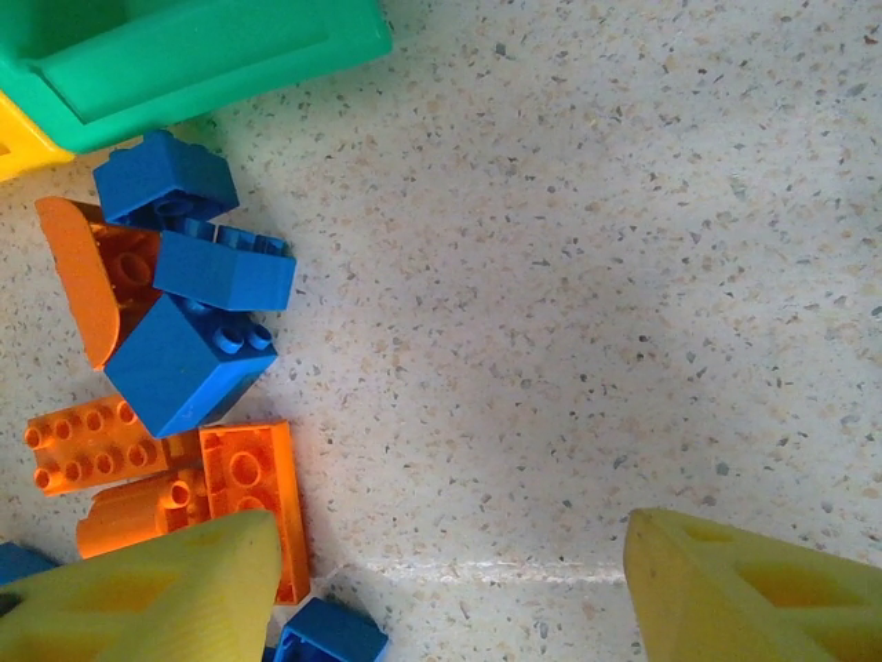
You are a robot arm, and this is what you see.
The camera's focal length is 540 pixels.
(1) Tell me how wide the small blue brick near 155,182 is. Tell me briefly.
Solution: Best guess: 1.7 in.
(2) Kindly provide the distance between the orange brick near 90,444 and the small blue brick near 155,182. Tell me briefly.
Solution: Roughly 4.0 in in a straight line.
